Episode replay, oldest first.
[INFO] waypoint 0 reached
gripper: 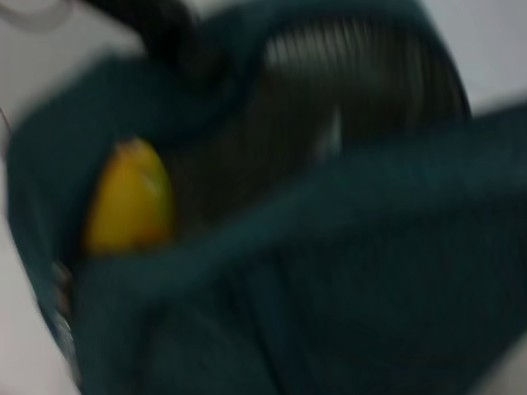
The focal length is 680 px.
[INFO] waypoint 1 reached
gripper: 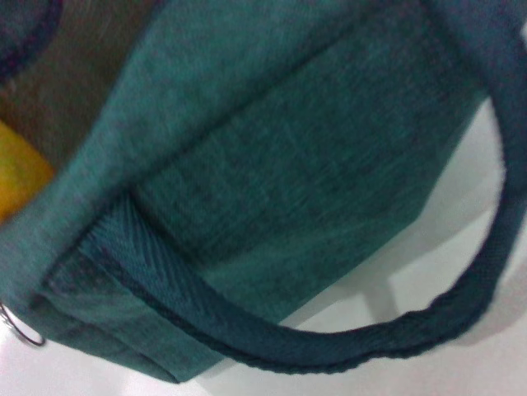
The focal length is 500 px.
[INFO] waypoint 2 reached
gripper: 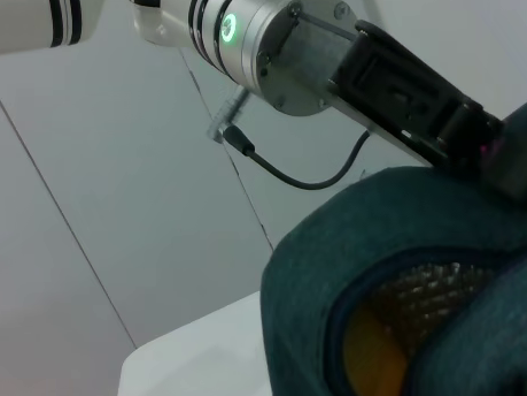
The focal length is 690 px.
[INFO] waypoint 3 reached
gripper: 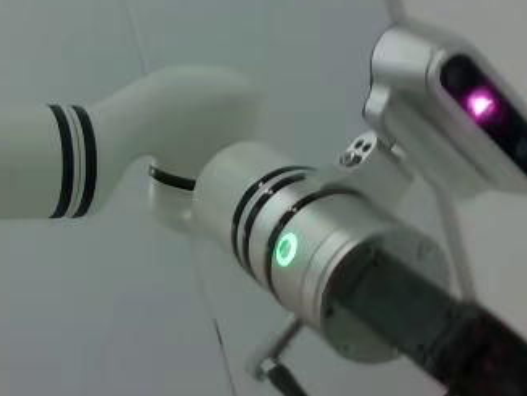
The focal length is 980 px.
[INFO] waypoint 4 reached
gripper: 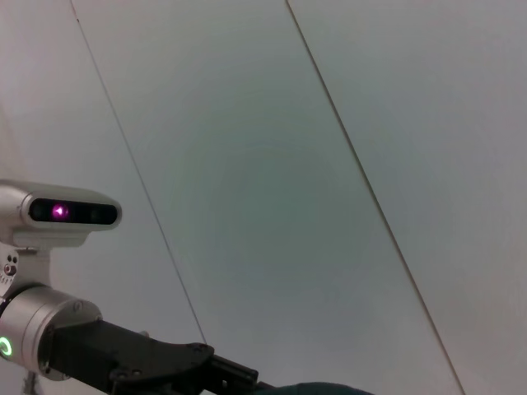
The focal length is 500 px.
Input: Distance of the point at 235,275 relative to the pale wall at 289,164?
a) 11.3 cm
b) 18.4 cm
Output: b
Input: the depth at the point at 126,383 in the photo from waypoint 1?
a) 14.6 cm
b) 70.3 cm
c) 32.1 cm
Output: c
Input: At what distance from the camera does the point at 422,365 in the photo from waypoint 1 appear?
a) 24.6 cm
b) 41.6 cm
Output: a
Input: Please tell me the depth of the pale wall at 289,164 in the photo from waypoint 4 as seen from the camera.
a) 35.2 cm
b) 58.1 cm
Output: b
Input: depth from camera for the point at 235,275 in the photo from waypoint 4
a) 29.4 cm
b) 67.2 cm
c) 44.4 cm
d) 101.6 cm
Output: b
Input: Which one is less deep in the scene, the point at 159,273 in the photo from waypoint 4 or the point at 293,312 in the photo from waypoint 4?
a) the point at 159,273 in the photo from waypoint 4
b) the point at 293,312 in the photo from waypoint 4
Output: b
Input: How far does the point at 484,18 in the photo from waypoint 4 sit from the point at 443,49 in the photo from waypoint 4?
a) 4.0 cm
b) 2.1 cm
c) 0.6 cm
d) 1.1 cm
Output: a
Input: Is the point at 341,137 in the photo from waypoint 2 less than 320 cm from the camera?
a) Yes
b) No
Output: a
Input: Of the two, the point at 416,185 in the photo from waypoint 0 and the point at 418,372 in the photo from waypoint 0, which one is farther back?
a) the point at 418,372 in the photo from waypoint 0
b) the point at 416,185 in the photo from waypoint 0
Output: a
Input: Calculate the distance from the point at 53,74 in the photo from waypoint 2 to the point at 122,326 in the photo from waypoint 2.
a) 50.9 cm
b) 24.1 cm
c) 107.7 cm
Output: a
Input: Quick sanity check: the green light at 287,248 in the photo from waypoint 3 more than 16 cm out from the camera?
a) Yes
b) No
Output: a
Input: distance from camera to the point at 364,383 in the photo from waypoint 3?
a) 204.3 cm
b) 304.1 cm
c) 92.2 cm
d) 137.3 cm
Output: d
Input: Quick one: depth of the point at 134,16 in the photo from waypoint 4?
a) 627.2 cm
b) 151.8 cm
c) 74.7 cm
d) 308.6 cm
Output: c
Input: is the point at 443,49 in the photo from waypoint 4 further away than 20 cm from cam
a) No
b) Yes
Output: b
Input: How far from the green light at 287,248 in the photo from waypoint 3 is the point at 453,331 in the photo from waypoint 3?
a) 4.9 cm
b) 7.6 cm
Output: b
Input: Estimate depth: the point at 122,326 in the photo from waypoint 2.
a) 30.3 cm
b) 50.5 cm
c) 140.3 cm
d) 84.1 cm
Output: c
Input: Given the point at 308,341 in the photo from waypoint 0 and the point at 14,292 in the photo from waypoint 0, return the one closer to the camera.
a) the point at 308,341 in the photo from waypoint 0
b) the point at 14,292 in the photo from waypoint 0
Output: a
